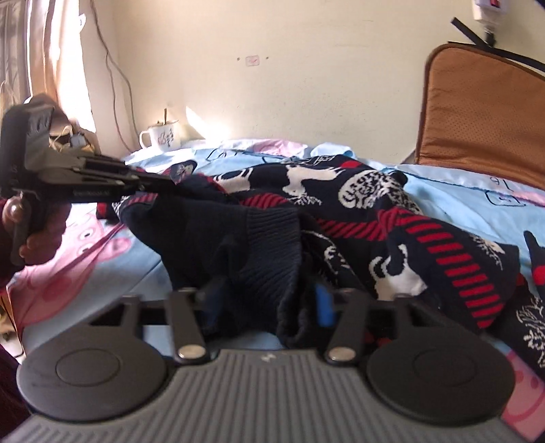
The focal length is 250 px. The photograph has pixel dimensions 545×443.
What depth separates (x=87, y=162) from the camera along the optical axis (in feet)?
0.703

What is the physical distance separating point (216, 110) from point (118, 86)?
18.27 inches

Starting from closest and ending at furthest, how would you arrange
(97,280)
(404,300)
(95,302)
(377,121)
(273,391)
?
(273,391)
(404,300)
(95,302)
(97,280)
(377,121)

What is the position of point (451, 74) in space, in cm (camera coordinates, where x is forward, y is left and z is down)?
(29.2, -31.9, -24.9)

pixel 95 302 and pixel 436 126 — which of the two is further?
pixel 436 126

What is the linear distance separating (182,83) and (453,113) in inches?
26.05

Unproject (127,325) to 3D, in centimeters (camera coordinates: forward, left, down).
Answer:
(6.5, 4.2, 3.2)

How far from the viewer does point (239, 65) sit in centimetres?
50.9

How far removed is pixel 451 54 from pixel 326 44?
24.2cm

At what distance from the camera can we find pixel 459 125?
32.9 centimetres

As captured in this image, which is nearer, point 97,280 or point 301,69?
point 97,280

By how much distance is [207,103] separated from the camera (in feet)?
2.001

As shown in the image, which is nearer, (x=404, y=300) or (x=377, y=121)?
(x=404, y=300)

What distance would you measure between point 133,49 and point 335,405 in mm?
959

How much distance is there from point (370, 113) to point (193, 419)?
20.22 inches

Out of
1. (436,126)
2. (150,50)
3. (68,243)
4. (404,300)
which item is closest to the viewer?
(404,300)

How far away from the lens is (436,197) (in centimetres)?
27.5

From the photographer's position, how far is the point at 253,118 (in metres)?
0.570

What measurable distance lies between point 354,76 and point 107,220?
0.498 metres

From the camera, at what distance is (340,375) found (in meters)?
0.048

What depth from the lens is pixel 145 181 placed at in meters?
0.223

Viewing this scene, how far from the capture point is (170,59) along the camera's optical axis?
23.05 inches

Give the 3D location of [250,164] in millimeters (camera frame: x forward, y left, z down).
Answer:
(458, 27, -101)
